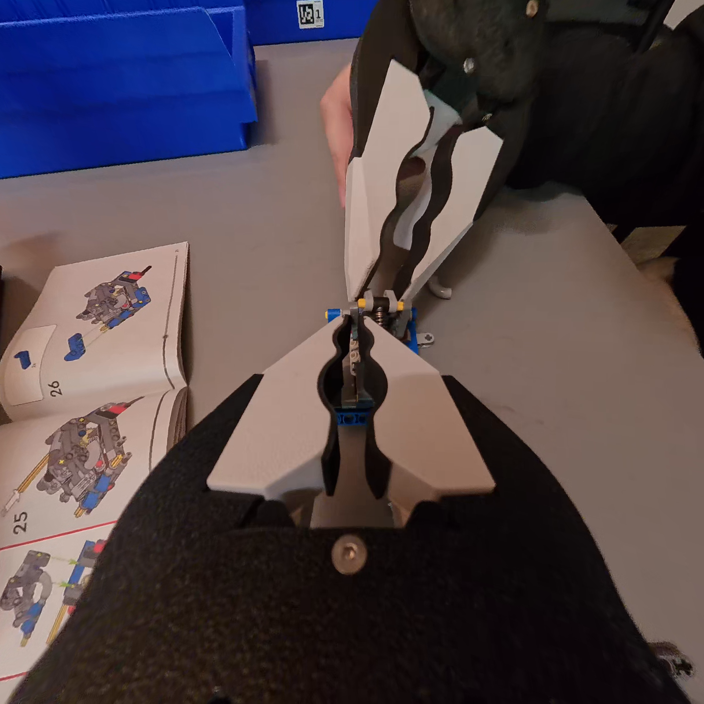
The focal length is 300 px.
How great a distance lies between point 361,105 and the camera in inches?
4.94

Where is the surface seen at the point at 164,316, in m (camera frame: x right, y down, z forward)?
(-0.128, -0.024, 0.201)

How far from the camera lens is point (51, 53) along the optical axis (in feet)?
0.713

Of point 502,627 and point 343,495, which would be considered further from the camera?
point 343,495

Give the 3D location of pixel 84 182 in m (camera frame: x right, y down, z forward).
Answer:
(-0.260, -0.164, 0.287)

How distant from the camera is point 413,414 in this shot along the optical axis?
0.271 ft

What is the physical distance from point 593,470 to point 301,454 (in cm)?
17.8

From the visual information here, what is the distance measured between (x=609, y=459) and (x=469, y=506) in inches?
6.39

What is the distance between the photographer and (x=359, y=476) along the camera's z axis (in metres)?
0.164

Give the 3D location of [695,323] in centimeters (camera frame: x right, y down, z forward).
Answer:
(28.4, -2.3, 24.4)

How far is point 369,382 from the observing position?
0.105m

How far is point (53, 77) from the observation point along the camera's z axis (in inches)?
9.05

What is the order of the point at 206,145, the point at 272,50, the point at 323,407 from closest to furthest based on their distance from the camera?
the point at 323,407, the point at 206,145, the point at 272,50

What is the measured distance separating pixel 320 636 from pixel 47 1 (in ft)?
1.952

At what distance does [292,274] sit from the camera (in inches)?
9.10

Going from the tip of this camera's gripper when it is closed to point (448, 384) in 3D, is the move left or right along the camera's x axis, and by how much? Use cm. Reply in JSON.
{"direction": "right", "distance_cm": 3.1}

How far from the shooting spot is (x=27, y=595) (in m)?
0.136

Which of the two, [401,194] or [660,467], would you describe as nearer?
[660,467]

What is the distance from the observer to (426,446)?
0.242 ft

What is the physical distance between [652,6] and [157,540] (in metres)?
1.373

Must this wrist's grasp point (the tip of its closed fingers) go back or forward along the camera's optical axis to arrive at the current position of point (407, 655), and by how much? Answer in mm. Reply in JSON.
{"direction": "back", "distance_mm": 113}

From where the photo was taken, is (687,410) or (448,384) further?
(687,410)

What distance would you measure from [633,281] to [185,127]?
404mm

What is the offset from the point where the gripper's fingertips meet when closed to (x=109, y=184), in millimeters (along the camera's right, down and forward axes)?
(-235, -148, 133)

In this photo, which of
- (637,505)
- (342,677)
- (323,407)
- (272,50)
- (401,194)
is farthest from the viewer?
(272,50)

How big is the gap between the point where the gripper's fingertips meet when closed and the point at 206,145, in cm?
28.1

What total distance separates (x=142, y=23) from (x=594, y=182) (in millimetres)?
371
